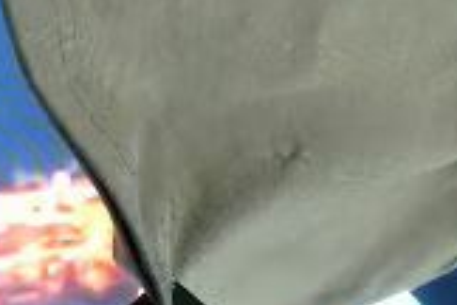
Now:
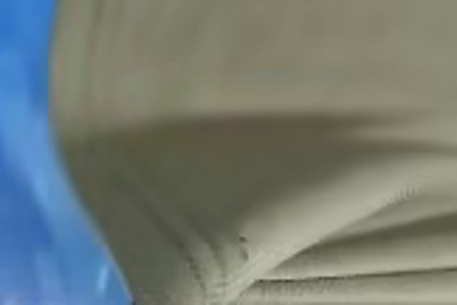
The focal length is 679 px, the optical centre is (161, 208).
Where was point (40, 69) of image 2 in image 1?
out of view
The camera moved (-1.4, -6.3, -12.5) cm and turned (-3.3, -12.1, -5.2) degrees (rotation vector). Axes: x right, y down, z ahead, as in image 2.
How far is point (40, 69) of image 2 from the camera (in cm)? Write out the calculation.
Match in image 1: out of view, so can't triangulate
Estimated depth ≈ 24.3 cm
